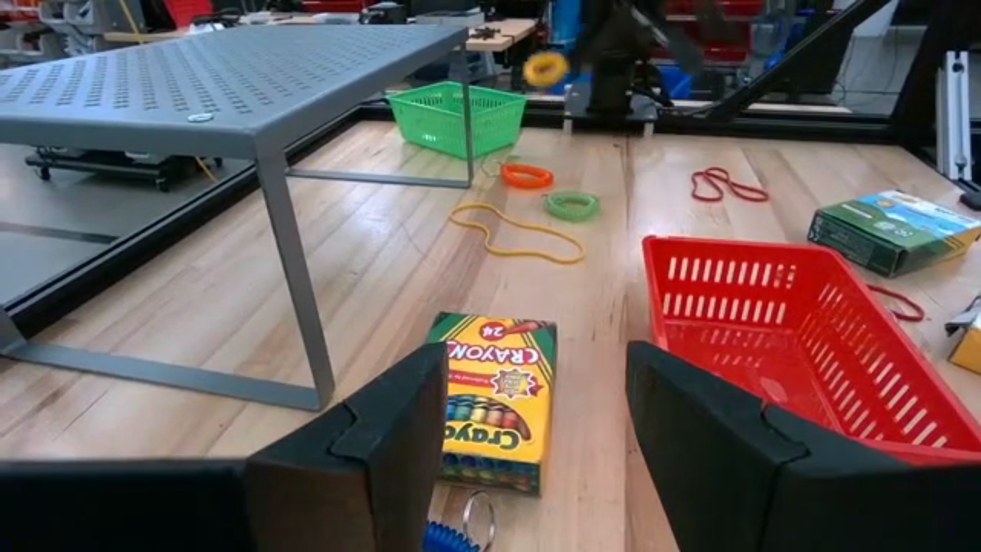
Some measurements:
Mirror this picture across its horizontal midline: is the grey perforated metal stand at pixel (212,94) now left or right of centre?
left
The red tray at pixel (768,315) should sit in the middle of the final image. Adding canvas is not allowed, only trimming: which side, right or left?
left
